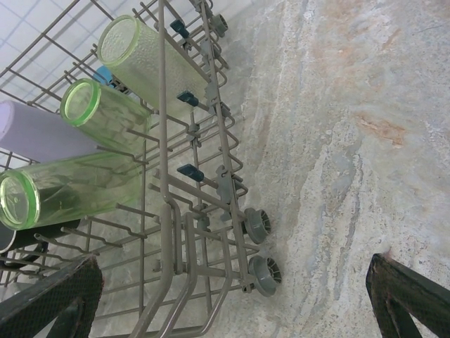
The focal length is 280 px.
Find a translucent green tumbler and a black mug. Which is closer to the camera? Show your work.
Translucent green tumbler: pixel (44, 193), depth ≈ 26.9 cm
Black mug: pixel (13, 239), depth ≈ 33.3 cm
Comparison: 26.9 < 33.3
Answer: translucent green tumbler
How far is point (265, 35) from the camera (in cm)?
40.2
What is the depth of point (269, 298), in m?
0.256
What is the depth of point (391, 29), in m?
0.296
